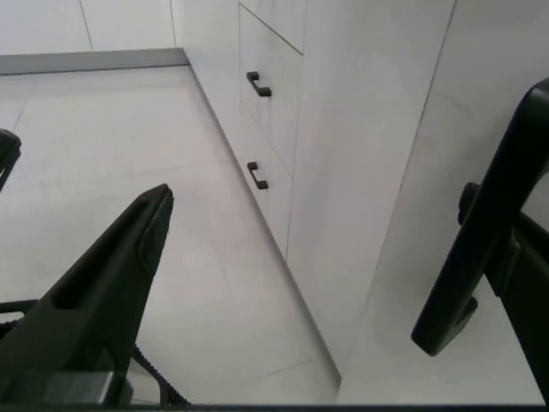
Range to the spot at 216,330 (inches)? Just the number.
30.9

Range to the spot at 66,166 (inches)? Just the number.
47.7

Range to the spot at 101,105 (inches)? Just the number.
59.0

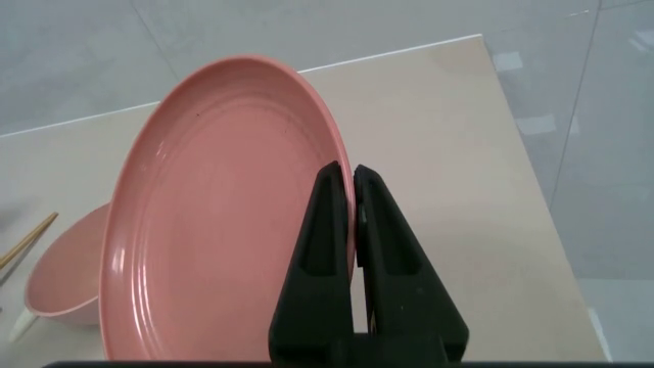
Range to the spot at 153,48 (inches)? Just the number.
27.9

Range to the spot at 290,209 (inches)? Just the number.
5.5

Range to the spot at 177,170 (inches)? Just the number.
7.0

